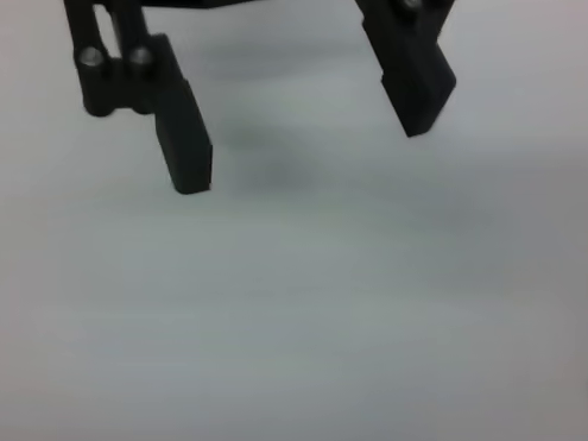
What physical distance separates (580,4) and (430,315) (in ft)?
0.590

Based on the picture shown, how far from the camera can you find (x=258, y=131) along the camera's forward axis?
0.294m

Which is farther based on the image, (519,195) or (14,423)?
(519,195)

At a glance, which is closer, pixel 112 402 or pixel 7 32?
pixel 112 402

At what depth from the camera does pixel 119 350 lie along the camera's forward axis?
23.7 cm

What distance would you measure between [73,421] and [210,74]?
0.159 meters

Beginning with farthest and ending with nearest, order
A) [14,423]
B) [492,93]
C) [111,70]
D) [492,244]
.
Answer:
[492,93]
[492,244]
[14,423]
[111,70]

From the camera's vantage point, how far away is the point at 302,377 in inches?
9.02

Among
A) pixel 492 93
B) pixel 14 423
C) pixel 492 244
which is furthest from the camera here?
pixel 492 93

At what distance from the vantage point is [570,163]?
27.8 centimetres

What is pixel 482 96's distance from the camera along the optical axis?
30.1 centimetres

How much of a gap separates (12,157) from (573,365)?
221 millimetres

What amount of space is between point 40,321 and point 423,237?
0.137m

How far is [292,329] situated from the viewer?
23.9 centimetres

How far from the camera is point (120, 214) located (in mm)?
270

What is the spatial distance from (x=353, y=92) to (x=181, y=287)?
0.376 feet

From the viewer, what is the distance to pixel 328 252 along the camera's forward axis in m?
0.258

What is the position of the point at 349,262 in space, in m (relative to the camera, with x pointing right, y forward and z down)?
(0.020, 0.255, 0.015)

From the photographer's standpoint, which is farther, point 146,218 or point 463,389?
point 146,218

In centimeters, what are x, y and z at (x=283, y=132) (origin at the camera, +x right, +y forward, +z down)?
(-0.4, 29.3, -3.6)

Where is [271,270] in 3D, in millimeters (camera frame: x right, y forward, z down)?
(-8, 254, 18)

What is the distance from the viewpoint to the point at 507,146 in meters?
0.285
